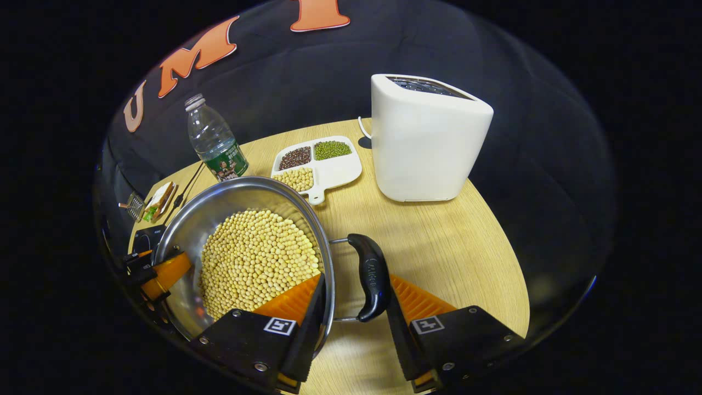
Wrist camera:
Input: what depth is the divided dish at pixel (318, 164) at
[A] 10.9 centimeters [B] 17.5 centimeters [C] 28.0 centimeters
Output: [C]
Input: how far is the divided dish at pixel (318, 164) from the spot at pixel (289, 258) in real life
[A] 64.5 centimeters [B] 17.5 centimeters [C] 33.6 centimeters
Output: [B]
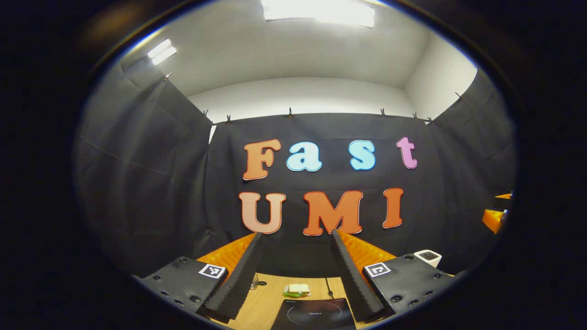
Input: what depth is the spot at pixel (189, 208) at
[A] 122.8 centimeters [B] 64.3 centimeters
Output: [B]
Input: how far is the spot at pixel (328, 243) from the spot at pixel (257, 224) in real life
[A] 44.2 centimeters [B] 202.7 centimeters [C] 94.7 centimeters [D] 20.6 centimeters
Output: [A]
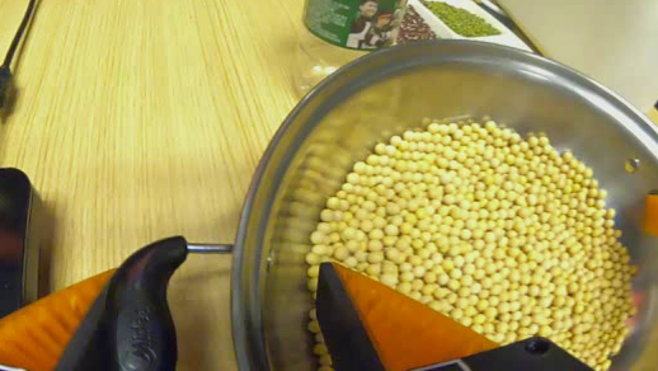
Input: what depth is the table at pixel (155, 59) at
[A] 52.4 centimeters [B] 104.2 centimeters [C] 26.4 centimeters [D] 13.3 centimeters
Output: [C]
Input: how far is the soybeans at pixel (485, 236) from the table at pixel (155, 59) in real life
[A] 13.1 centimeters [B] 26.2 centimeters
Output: [B]
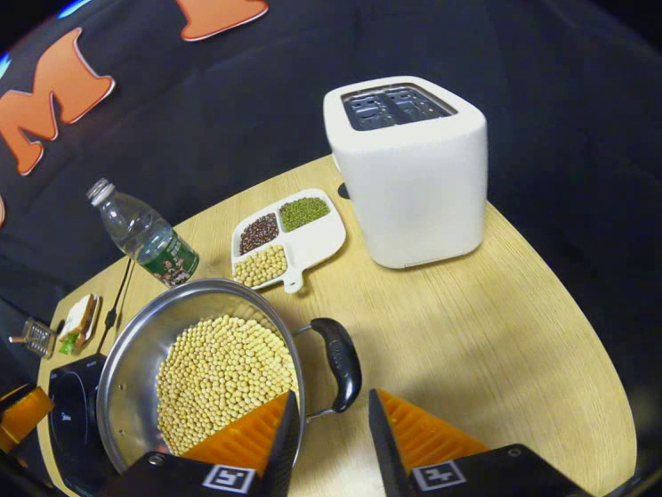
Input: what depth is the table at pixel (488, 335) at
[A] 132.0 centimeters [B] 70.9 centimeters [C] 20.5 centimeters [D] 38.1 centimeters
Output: [C]
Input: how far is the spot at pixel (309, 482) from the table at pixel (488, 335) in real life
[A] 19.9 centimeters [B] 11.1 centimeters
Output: [A]
